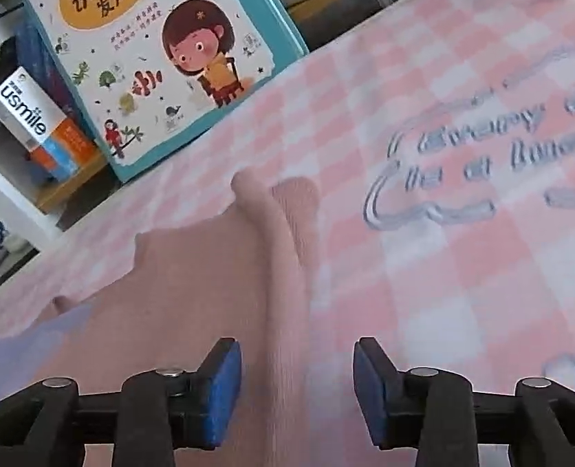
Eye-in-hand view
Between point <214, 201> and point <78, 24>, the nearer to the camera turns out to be point <214, 201>.
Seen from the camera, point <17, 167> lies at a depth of 616 mm.
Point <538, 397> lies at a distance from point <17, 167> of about 682 mm.
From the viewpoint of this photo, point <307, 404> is 162 mm away.
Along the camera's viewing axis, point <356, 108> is 315 mm out.
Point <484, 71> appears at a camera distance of 252 mm.
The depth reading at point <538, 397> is 81 mm.
